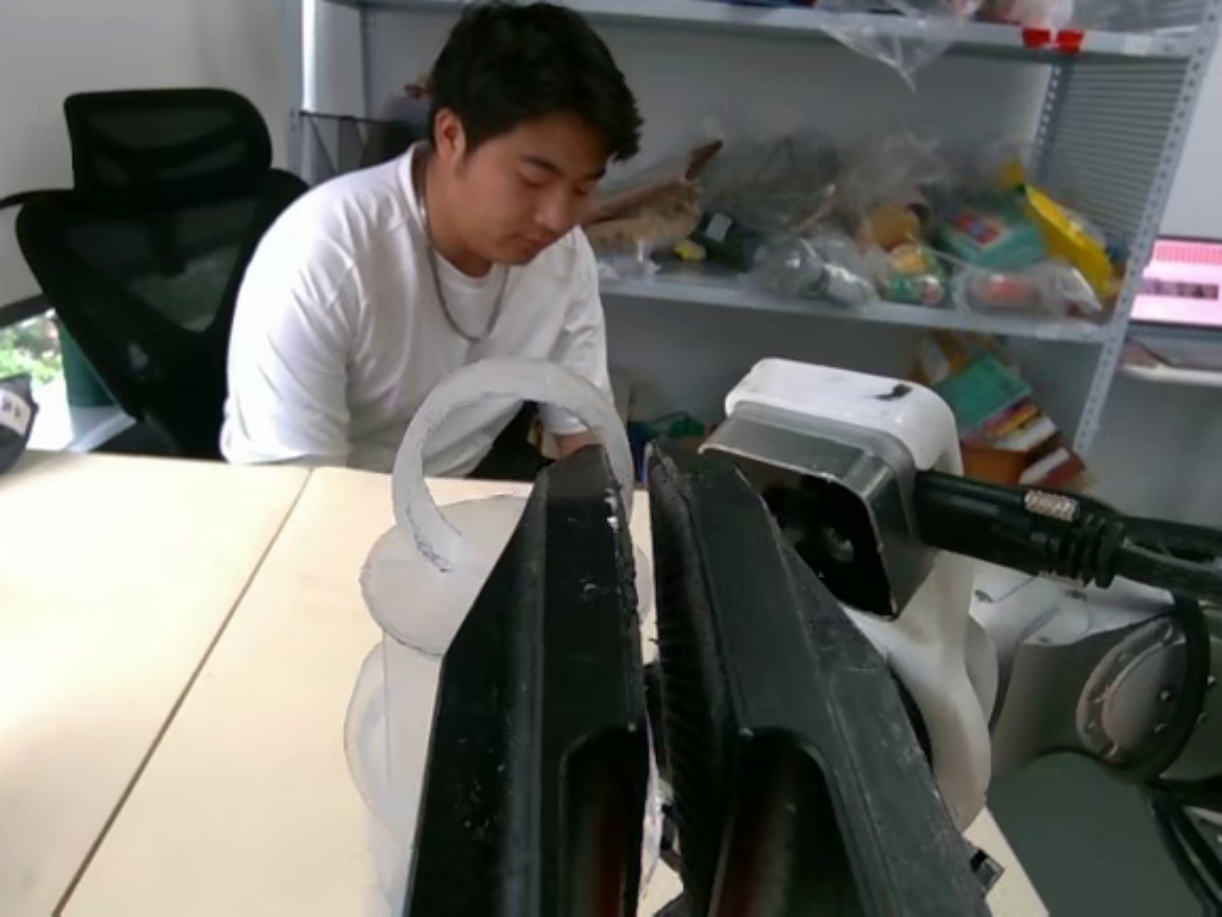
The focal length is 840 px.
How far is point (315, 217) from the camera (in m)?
0.85
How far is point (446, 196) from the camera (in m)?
0.85
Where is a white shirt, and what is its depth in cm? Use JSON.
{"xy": [342, 334], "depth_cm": 85.6}
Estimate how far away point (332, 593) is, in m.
0.50
